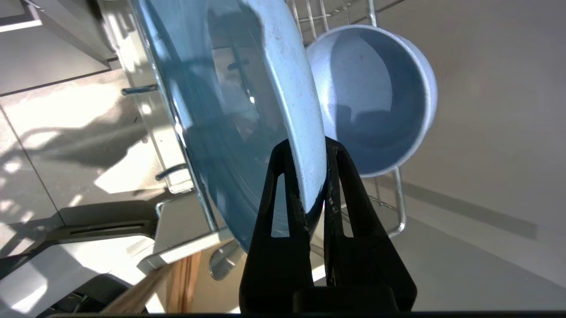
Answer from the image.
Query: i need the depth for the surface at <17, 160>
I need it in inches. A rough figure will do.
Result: 25 inches
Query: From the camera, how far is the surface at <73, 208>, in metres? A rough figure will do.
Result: 0.69 metres
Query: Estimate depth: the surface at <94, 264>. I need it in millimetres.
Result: 500 millimetres
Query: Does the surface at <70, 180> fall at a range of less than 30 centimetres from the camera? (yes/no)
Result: no
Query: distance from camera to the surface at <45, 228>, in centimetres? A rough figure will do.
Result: 68 centimetres
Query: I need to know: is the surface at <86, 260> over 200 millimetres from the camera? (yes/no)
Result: yes
